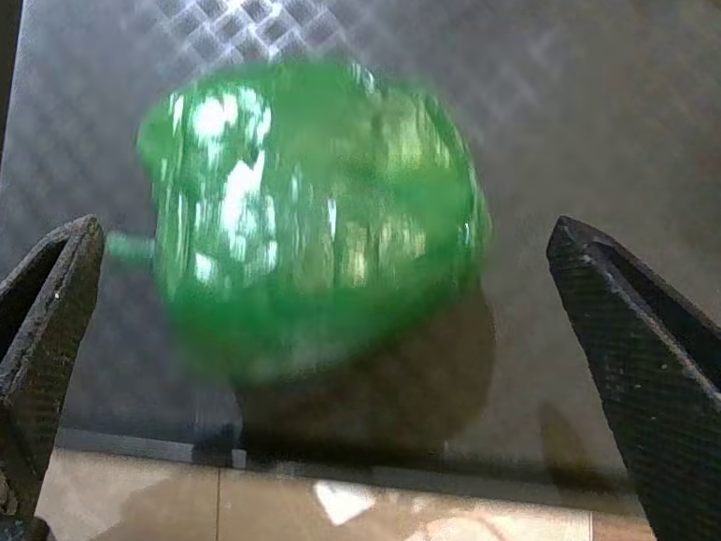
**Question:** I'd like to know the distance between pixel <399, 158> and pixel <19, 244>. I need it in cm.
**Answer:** 13.1 centimeters.

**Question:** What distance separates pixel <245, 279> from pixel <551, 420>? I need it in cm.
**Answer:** 11.5 centimeters.

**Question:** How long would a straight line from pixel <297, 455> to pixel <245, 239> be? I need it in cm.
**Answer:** 9.2 centimeters.

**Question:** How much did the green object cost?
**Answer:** I can't tell its price from the photo.

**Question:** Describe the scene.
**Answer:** A shiny green object shaped like a bell pepper, with a short stem, sits on a dark textured surface between two black gripper fingers. The image is slightly blurry, and bright reflections show on the object. A light tan tiled surface is visible along the bottom edge.

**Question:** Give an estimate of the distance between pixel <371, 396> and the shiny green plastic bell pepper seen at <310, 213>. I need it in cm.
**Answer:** 8.3 centimeters.

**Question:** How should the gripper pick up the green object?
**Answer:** Close gently around its sides.

